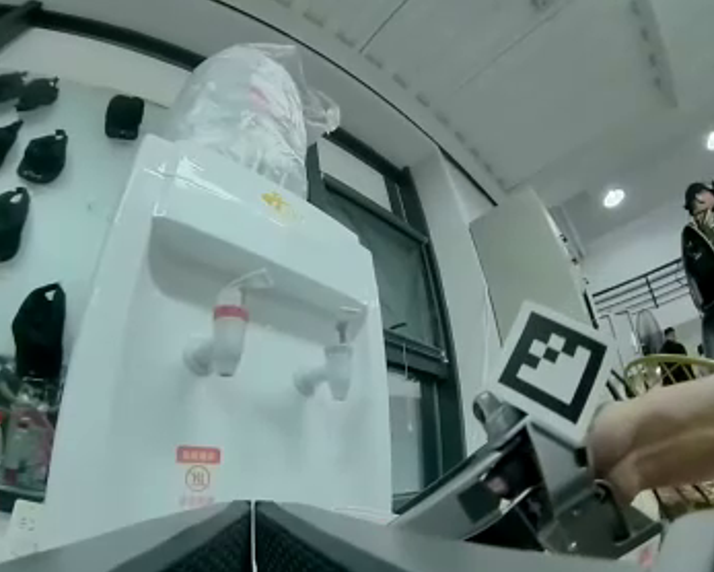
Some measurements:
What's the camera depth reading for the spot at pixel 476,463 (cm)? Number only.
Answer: 16.8
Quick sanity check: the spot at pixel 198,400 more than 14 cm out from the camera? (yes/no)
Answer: yes
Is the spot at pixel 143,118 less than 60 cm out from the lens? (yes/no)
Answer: no
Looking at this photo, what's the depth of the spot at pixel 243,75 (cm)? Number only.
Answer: 47.5
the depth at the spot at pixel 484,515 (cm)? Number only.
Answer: 15.7
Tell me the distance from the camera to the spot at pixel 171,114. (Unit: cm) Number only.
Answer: 41.4
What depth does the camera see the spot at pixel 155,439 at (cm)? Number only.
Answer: 15.4
